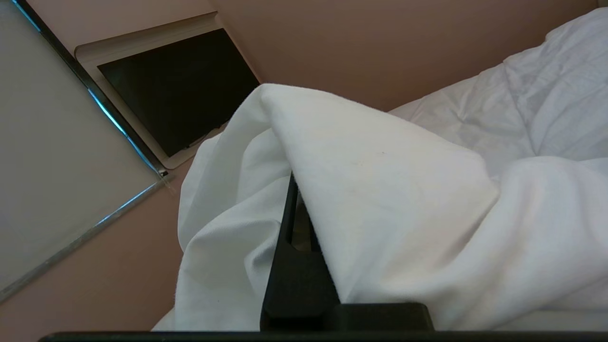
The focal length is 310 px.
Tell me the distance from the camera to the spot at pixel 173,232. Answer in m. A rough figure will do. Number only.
1.6
